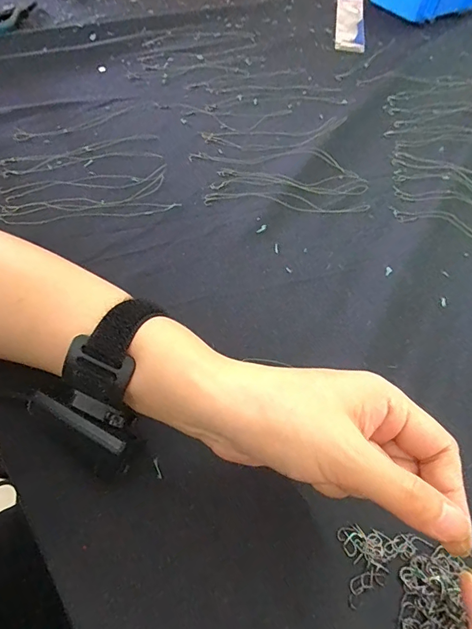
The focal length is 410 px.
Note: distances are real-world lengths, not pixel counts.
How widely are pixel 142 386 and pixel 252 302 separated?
0.150m

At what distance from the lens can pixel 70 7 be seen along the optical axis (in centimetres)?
61.9

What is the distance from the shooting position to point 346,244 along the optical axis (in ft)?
1.272

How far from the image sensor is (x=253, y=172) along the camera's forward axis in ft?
1.424

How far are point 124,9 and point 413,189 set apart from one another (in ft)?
1.672

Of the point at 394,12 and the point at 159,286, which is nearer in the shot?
the point at 159,286

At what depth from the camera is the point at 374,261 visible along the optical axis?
14.76 inches

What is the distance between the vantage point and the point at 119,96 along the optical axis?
0.498 meters

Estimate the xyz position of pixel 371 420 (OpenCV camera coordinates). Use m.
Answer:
(0.063, 0.050, 0.195)

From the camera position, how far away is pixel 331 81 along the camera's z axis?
0.556 metres

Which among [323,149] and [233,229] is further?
[323,149]

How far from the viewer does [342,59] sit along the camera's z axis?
59.6cm

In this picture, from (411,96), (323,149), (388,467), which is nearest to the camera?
(388,467)

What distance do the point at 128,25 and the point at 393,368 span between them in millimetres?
593

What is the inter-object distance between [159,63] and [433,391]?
0.507 m

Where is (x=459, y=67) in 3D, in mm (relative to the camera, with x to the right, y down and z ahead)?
(301, -334, 605)

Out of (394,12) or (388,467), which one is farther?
(394,12)

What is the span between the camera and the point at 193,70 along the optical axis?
54.4 centimetres

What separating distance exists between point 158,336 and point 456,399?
8.99 inches

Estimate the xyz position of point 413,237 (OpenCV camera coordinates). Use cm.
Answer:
(16.2, -7.0, 39.7)

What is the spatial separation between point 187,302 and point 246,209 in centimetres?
12.0

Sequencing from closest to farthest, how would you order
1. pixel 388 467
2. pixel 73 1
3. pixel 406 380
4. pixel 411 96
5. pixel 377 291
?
pixel 388 467, pixel 406 380, pixel 377 291, pixel 411 96, pixel 73 1

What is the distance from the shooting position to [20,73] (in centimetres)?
49.9
